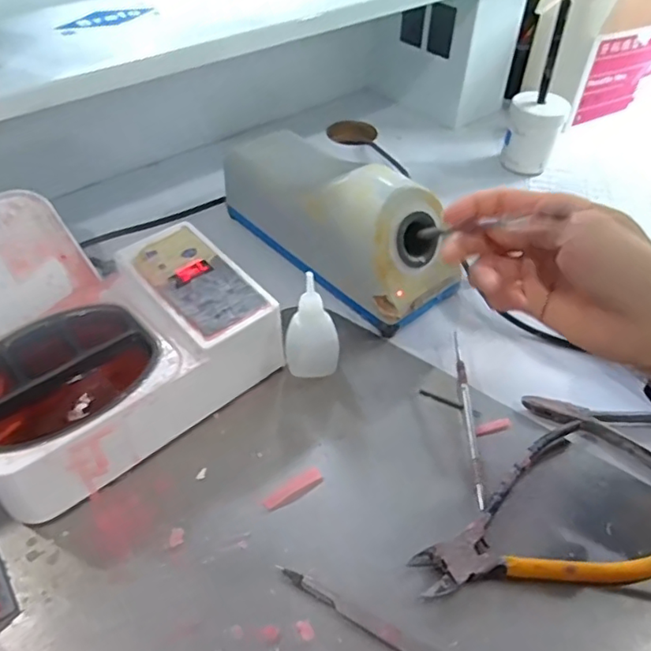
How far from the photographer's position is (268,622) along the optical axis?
27.8cm

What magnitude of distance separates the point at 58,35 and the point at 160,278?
0.195 meters

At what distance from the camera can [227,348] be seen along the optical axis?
1.129 feet

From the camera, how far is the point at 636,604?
290mm

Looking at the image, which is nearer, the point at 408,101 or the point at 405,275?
the point at 405,275

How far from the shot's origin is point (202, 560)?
298 mm

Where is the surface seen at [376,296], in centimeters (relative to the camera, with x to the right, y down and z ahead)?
(3.7, -2.1, 40.7)

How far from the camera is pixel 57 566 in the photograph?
30.1cm

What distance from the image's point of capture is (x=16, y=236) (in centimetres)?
40.7

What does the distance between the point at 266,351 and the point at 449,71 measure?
1.500ft

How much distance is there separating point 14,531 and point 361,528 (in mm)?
194

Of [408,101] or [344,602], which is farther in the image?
[408,101]

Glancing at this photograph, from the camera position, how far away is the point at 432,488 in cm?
33.2

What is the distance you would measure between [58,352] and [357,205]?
0.713 feet

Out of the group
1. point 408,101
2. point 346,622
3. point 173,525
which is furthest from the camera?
point 408,101

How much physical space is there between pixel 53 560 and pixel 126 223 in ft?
0.992

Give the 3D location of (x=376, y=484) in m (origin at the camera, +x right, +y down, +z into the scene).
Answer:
(0.031, 0.095, 0.334)

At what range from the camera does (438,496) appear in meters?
0.328

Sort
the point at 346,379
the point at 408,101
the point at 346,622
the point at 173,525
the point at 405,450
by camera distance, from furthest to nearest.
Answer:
the point at 408,101, the point at 346,379, the point at 405,450, the point at 173,525, the point at 346,622

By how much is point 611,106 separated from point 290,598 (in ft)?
2.240

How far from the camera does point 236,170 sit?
0.489 meters

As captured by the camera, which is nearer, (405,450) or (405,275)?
(405,450)

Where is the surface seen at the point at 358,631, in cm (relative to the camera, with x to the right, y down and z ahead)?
(1.6, 15.1, 27.6)
